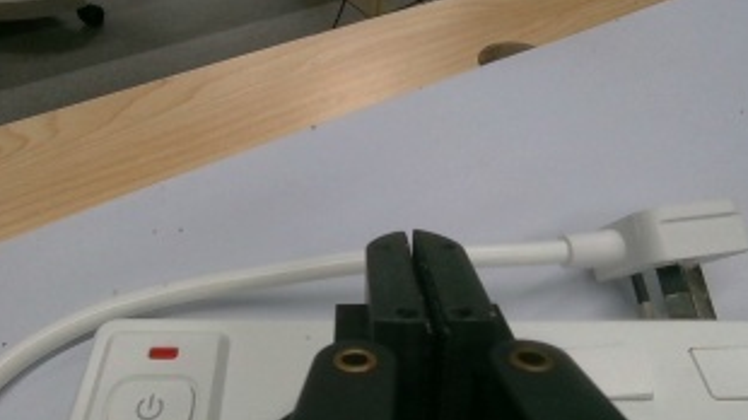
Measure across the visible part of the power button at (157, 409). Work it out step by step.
Actual size ≈ 1.8 cm
Opposite edges: (109, 409), (191, 409)
Size in the image = 191 - 109 = 82 px
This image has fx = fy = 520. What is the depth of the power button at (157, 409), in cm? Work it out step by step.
Depth = focal length × actual size / size in the image = 520 × 1.8 / 82 = 11.4 cm
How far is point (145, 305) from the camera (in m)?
0.154
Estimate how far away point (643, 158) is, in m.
0.219
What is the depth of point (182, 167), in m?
0.234
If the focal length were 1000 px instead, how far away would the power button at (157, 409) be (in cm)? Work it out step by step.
Depth = focal length × actual size / size in the image = 1000 × 1.8 / 82 = 22.0 cm
